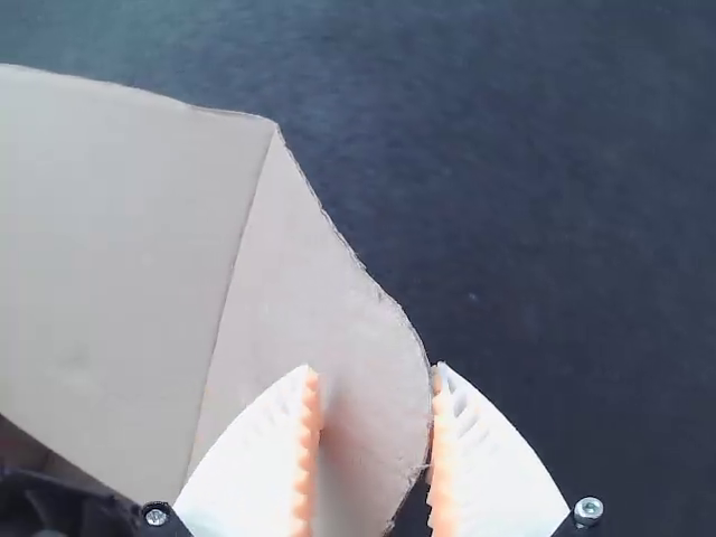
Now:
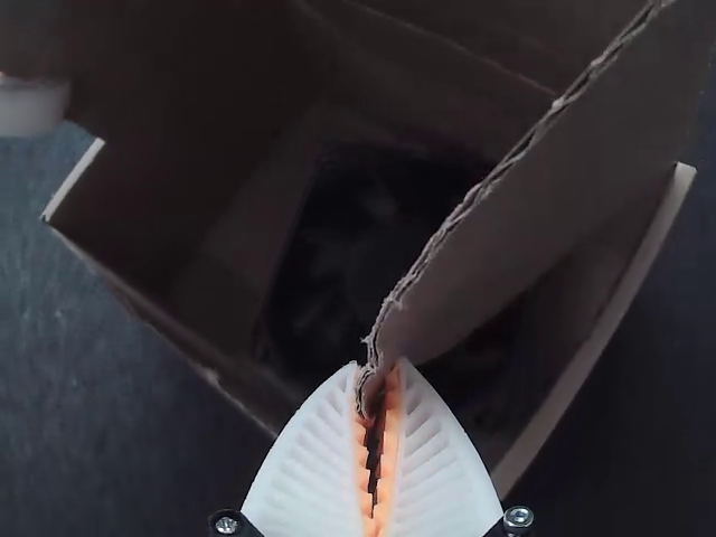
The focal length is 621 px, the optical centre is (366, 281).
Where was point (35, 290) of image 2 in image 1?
out of view
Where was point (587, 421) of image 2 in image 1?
out of view
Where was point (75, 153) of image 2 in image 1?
out of view
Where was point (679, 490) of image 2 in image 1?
out of view
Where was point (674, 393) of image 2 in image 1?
out of view
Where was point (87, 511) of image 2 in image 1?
out of view
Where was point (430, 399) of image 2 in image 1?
moved
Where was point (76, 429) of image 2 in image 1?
out of view
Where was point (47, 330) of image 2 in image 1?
out of view
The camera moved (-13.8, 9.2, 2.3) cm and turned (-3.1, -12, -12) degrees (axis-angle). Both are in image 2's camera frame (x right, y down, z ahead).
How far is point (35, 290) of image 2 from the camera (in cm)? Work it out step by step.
In image 1: out of view, so can't triangulate
Depth ≈ 28.7 cm
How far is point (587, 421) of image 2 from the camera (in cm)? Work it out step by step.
In image 1: out of view, so can't triangulate
Depth ≈ 23.0 cm
